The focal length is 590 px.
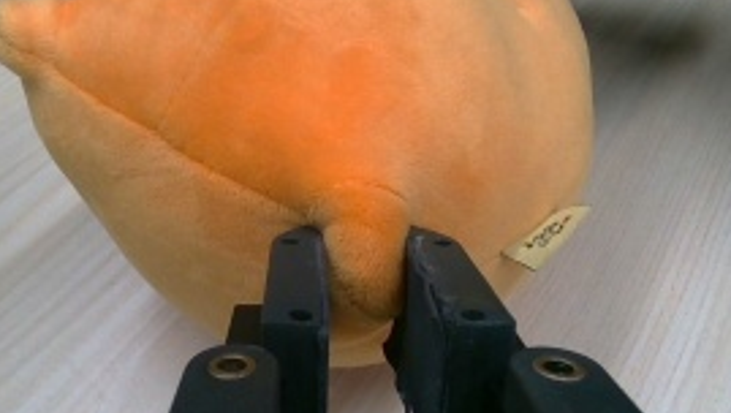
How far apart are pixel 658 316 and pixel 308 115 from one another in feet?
0.481

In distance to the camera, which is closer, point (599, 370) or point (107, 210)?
point (599, 370)

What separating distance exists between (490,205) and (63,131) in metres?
0.078

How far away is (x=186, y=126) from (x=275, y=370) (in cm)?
4.7

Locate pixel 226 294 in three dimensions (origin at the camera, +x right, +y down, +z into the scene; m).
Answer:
(-0.026, 0.016, 0.107)

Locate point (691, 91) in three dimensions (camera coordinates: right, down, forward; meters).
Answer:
(0.137, -0.048, 0.266)

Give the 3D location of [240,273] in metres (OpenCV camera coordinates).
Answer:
(-0.022, 0.012, 0.102)

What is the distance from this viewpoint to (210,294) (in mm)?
110

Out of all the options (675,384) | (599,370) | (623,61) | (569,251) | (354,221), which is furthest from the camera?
(623,61)

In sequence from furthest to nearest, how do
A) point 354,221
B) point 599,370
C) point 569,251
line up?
point 569,251 → point 354,221 → point 599,370

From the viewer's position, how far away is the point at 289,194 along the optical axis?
9.4cm

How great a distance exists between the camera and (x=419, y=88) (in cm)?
9.6

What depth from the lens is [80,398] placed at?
0.163 meters

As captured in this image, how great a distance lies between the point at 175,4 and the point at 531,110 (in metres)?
0.064

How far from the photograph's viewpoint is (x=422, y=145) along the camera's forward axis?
9.5cm

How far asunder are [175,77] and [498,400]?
0.229ft

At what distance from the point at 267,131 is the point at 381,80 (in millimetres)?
20

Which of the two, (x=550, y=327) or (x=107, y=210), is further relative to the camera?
(x=550, y=327)

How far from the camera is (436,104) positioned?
3.77 inches

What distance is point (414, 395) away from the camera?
0.084m

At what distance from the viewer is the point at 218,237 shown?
9.9cm

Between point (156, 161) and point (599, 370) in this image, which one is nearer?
point (599, 370)

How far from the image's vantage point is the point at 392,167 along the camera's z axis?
0.093m
